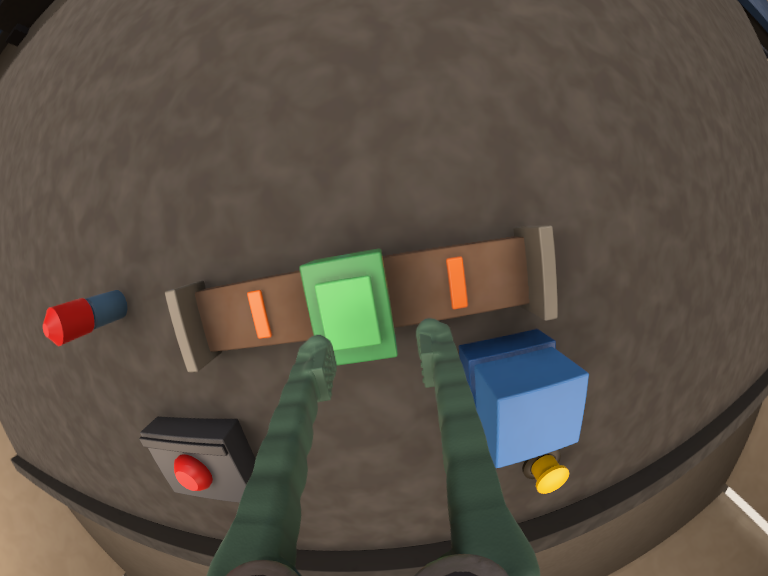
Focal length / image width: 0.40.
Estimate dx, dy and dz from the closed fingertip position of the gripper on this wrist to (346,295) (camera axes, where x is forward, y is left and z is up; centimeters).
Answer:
(6.1, 2.4, 2.9)

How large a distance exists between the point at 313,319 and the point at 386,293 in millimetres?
63

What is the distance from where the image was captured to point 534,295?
0.915 feet

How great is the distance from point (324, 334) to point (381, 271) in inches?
2.74

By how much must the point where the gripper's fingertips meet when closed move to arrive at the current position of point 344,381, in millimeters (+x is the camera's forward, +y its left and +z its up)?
(166, 41, -72)

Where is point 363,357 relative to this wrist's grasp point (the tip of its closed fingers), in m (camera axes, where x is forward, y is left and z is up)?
(0.078, 0.012, -0.023)

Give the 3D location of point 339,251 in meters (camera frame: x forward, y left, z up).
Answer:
(0.310, 0.046, 0.038)

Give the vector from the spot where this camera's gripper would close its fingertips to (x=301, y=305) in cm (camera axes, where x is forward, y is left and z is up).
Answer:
(12.3, 7.7, 1.7)

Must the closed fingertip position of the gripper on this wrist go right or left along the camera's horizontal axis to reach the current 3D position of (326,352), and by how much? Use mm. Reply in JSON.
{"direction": "left", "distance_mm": 25}

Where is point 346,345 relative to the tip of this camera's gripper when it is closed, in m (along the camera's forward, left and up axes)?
(0.069, 0.025, -0.011)

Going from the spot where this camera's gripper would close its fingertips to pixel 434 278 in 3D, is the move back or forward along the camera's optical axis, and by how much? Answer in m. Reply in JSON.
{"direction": "forward", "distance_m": 0.119}

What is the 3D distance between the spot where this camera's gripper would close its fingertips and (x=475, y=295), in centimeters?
15.7

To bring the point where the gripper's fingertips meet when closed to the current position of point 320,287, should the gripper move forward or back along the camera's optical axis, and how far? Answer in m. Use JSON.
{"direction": "forward", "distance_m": 0.060}

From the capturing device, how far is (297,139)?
0.944ft

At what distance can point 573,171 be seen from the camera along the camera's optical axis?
0.961 feet

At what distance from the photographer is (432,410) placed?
1.127 ft

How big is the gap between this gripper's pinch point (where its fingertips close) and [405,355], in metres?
0.168

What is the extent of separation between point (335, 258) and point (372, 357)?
8.7cm

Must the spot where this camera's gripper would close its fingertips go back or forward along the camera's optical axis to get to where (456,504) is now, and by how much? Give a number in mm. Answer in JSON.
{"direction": "back", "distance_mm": 116}

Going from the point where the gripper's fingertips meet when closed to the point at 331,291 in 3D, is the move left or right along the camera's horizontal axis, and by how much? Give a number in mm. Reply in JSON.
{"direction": "left", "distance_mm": 35}
